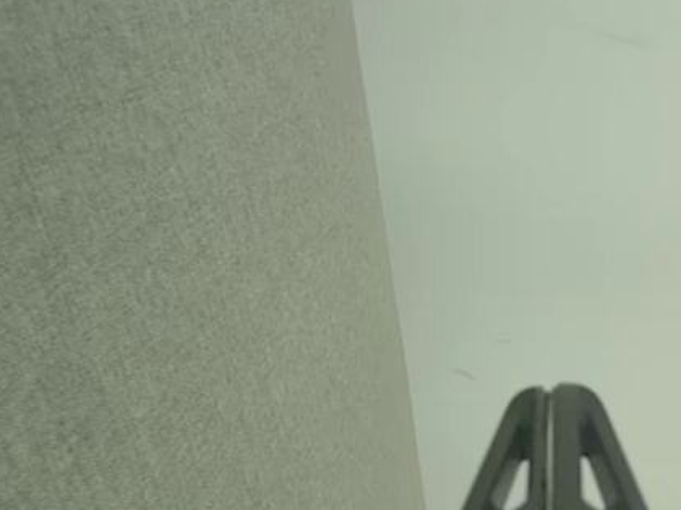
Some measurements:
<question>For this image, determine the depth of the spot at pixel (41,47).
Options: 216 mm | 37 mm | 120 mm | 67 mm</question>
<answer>216 mm</answer>
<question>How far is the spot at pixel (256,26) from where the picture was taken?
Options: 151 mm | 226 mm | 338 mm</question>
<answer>338 mm</answer>
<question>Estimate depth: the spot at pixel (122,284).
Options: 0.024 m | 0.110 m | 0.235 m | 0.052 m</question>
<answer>0.235 m</answer>
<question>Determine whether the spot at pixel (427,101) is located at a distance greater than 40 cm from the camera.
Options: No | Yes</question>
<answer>Yes</answer>
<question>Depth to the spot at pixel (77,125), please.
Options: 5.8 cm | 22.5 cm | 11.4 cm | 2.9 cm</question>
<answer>22.5 cm</answer>
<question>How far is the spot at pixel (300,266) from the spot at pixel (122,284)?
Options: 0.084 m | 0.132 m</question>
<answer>0.132 m</answer>
